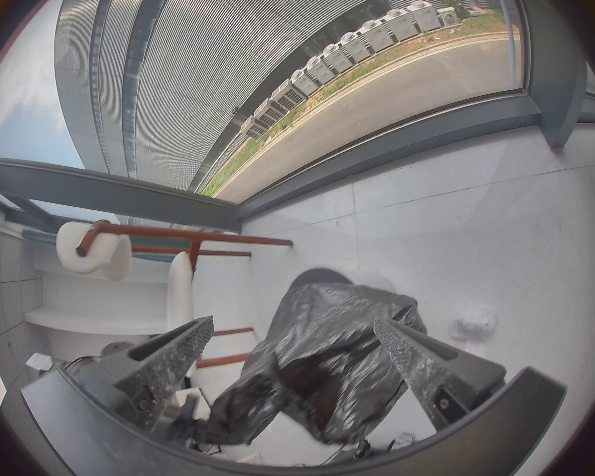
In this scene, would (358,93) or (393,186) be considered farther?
(393,186)

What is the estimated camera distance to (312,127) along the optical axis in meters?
0.430

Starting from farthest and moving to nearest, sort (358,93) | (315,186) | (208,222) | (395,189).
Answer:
(208,222) → (315,186) → (395,189) → (358,93)

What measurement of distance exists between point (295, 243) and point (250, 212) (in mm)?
362

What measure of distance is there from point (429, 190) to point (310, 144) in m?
0.373

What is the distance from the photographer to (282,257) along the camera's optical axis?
2.401 feet

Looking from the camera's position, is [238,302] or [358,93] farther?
[238,302]

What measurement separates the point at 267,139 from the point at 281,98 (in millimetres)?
143

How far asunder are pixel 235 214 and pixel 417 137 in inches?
37.55

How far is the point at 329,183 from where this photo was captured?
0.597 m

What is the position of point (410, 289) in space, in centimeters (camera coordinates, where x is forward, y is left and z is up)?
(38.0, -29.1, -13.3)

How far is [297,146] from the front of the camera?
51.3cm

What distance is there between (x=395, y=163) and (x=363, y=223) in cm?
20.5

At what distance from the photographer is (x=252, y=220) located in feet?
3.078

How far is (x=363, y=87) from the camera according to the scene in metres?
0.290

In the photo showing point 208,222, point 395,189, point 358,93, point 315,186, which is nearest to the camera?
point 358,93

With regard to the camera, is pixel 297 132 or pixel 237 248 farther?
pixel 237 248

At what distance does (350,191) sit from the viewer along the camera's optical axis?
0.538 m

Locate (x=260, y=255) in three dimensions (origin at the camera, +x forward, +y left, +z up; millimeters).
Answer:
(851, 187, -88)

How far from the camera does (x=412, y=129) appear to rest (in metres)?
0.352

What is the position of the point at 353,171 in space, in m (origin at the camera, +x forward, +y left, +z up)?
(0.514, -0.179, 0.213)

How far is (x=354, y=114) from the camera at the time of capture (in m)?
0.375

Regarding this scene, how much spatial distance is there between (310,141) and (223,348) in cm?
142.8
